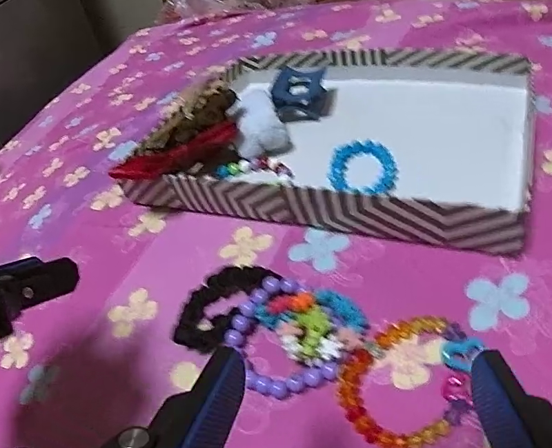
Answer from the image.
Camera-to-surface at (451, 130) range? Reply in plain English.

Somewhere near 31.6 centimeters.

Is the surface at (197, 31) in front of the surface at (295, 36), as seen from the camera? Answer yes or no.

no

Estimate the camera's range to the surface at (143, 187). Reply in plain English.

About 34.4 centimeters.

Judging from the image, how far is the surface at (295, 36) from the surface at (281, 24)? Reply in plain English.

10.2 centimeters

camera to the surface at (281, 24) distance pls
Reply in plain English.

About 70.2 centimeters.

I want to know how far the surface at (161, 255) is from the camera. Reply in plain English.

It's 31.2 centimeters away.

